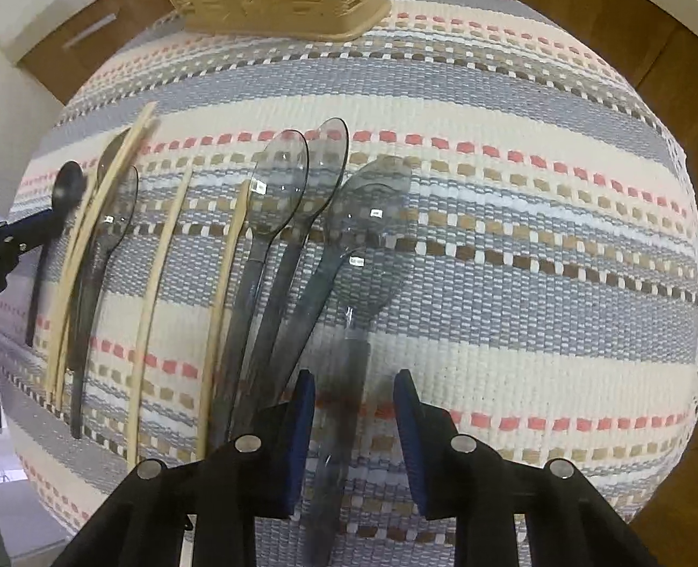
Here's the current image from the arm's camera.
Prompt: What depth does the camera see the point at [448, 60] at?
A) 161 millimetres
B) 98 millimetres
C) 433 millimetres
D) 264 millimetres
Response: A

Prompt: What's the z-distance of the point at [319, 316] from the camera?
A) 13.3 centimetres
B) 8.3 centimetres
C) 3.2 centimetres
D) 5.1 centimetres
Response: A

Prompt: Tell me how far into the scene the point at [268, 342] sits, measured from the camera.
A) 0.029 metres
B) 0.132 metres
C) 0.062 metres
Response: B

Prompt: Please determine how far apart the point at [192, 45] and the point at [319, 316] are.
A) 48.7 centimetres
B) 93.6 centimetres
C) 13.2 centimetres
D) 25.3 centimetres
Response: D

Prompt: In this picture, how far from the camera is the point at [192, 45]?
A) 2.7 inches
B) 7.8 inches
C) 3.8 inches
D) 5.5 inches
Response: B

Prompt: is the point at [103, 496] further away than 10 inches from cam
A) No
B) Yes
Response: A

